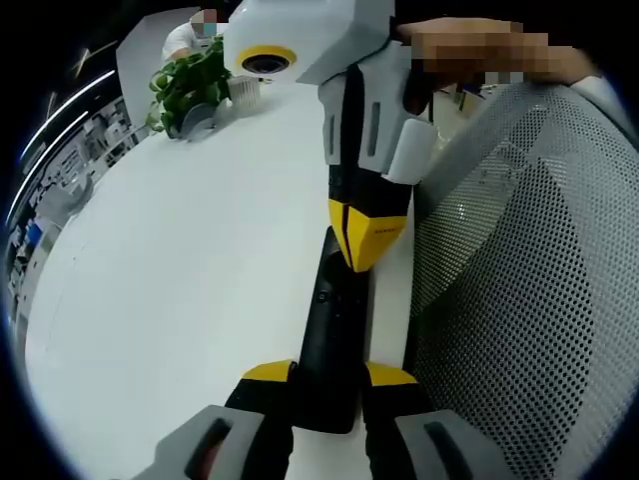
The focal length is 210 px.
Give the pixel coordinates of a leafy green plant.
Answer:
(190, 85)

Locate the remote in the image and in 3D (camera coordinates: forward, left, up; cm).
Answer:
(334, 330), at (12.8, -0.3, -4.7)

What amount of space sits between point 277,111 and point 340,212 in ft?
1.57

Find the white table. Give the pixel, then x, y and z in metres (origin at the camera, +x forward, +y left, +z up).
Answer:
(180, 270), at (0.165, 0.144, -0.013)

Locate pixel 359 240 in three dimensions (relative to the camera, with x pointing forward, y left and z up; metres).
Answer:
(0.116, -0.016, 0.009)

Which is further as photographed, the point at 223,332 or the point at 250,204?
the point at 250,204

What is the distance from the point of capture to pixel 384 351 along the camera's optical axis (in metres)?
0.13

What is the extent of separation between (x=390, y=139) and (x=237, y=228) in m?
0.17

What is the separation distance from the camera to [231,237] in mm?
186

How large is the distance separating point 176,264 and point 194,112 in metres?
0.42

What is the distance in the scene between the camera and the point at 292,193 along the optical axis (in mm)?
220

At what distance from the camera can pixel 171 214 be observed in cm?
21.4

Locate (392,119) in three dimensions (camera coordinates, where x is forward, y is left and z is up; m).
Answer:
(0.070, -0.025, 0.055)

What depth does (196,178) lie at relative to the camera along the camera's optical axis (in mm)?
259

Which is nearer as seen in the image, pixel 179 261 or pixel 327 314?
pixel 327 314

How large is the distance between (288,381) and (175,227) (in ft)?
0.73

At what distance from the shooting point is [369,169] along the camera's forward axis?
0.306 feet

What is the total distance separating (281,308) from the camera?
0.15 meters

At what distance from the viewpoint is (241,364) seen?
0.12 meters

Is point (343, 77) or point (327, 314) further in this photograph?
point (327, 314)
